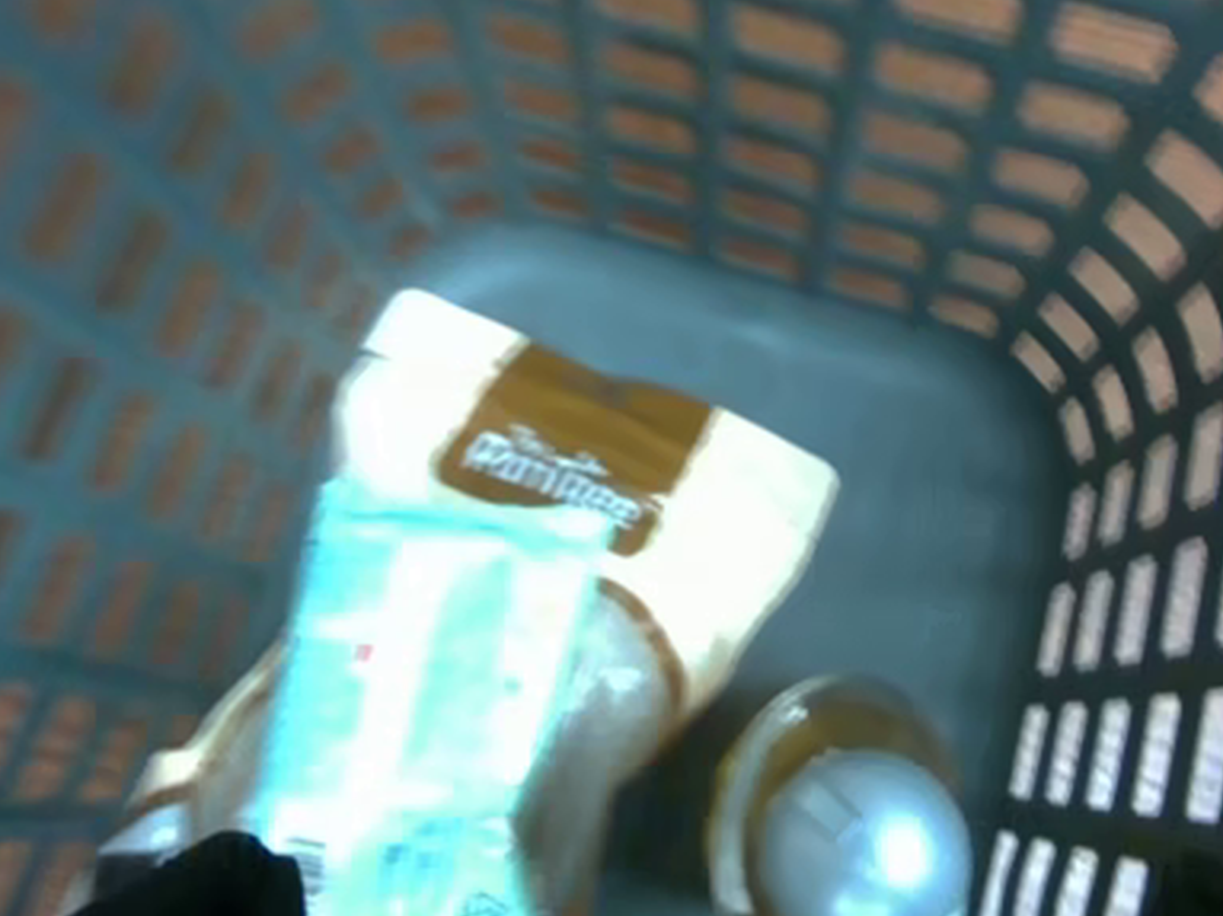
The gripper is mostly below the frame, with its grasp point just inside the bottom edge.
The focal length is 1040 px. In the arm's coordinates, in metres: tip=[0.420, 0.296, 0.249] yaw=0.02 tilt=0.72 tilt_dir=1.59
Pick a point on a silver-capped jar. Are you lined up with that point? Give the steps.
Silver-capped jar: at (854, 844)
Going straight down, the gripper lands at: (705, 831)
Error right in the picture ~ 0.022 m
Error up in the picture ~ 0.003 m
Picture right, in the arm's axes = (cos(yaw), sin(yaw)) = (cos(0.02), sin(0.02)) = (1.000, 0.020)
Picture up, in the arm's axes = (-sin(yaw), cos(yaw)) = (-0.020, 1.000)
Move = error right * picture right + error up * picture up = 0.022 * (1.000, 0.020) + 0.003 * (-0.020, 1.000) = (0.022, 0.003) m
New position = tip + move = (0.420, 0.296) + (0.022, 0.003) = (0.442, 0.299) m
Distance to move = sqrt(0.022**2 + 0.003**2) = 0.022 m
Lined up (within 0.02 m)? 0.022 >= 0.02, so no
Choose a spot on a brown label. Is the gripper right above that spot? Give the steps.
Brown label: at (598, 473)
Going straight down, the gripper lands at: (705, 831)
Error right in the picture ~ -0.032 m
Error up in the picture ~ 0.102 m
Picture right, in the arm's axes = (cos(yaw), sin(yaw)) = (cos(0.02), sin(0.02)) = (1.000, 0.020)
Picture up, in the arm's axes = (-sin(yaw), cos(yaw)) = (-0.020, 1.000)
Move = error right * picture right + error up * picture up = -0.032 * (1.000, 0.020) + 0.102 * (-0.020, 1.000) = (-0.034, 0.101) m
New position = tip + move = (0.420, 0.296) + (-0.034, 0.101) = (0.386, 0.397) m
Distance to move = sqrt((-0.034)**2 + 0.101**2) = 0.107 m
Lined up (within 0.02 m)? 0.107 >= 0.02, so no
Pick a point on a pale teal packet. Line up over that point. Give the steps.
Pale teal packet: at (439, 745)
Going straight down, the gripper lands at: (705, 831)
Error right in the picture ~ -0.067 m
Error up in the picture ~ 0.021 m
Picture right, in the arm's axes = (cos(yaw), sin(yaw)) = (cos(0.02), sin(0.02)) = (1.000, 0.020)
Picture up, in the arm's axes = (-sin(yaw), cos(yaw)) = (-0.020, 1.000)
Move = error right * picture right + error up * picture up = -0.067 * (1.000, 0.020) + 0.021 * (-0.020, 1.000) = (-0.067, 0.020) m
New position = tip + move = (0.420, 0.296) + (-0.067, 0.020) = (0.353, 0.316) m
Distance to move = sqrt((-0.067)**2 + 0.020**2) = 0.070 m
Lined up already (within 0.02 m)? 0.070 >= 0.02, so no
